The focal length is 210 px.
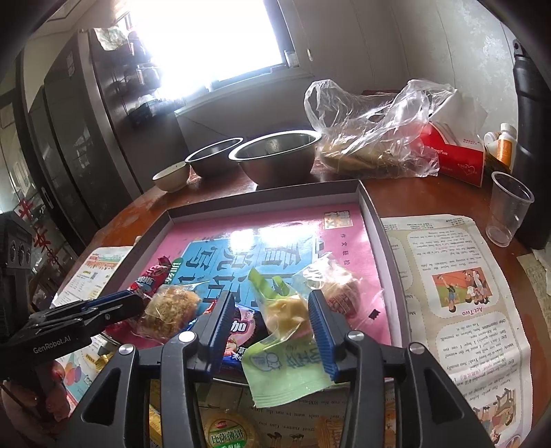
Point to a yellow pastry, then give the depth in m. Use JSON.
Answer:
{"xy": [283, 312], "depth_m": 0.124}

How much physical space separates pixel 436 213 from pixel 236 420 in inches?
11.97

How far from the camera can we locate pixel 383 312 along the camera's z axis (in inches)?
5.23

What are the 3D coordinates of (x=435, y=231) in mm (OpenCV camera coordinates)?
(189, -11, 194)

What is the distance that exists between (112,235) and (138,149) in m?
0.680

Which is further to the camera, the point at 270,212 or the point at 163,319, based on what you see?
the point at 270,212

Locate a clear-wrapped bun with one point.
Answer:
(339, 287)

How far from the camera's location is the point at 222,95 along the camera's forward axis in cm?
106.7

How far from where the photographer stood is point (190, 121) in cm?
117.1

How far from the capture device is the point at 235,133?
1.231m

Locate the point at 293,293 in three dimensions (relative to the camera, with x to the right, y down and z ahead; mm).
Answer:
(13, 35, 140)

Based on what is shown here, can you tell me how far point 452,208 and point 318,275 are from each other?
239 mm

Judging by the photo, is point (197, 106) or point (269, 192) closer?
point (269, 192)

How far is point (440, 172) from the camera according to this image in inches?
11.15

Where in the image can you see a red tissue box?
(454, 157)

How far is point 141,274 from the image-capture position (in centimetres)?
25.1

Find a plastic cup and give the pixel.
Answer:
[508, 210]

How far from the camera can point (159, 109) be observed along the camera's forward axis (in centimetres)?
79.9

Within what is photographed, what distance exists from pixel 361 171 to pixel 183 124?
1325 millimetres

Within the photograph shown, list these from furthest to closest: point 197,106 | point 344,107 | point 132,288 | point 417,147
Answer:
1. point 197,106
2. point 344,107
3. point 417,147
4. point 132,288

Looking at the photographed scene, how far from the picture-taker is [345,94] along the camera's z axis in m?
0.275
